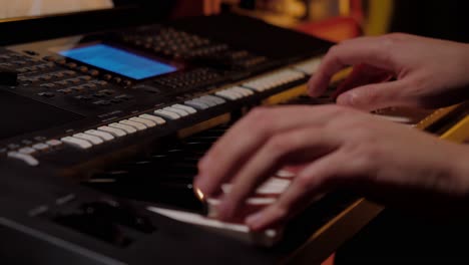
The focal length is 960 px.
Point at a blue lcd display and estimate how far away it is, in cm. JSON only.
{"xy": [118, 61], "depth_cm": 69.0}
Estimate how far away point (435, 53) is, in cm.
65.3
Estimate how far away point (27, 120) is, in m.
0.560
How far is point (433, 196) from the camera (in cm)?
49.3
